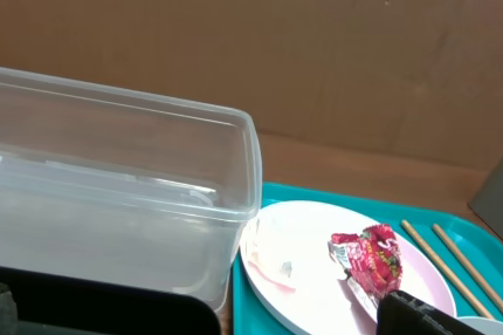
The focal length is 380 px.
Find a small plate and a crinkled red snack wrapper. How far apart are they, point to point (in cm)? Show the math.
Small plate: pixel (316, 308), depth ≈ 31.0 cm
Crinkled red snack wrapper: pixel (367, 252), depth ≈ 34.1 cm
Gap across the image ≈ 6.8 cm
Depth gap = 34.1 - 31.0 = 3.1 cm
Straight-line distance = √(gap across the image² + depth gap²) = √(6.8² + 3.1²) = 7.5 cm
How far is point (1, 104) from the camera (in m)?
0.401
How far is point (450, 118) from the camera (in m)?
0.595
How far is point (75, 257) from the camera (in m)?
0.275
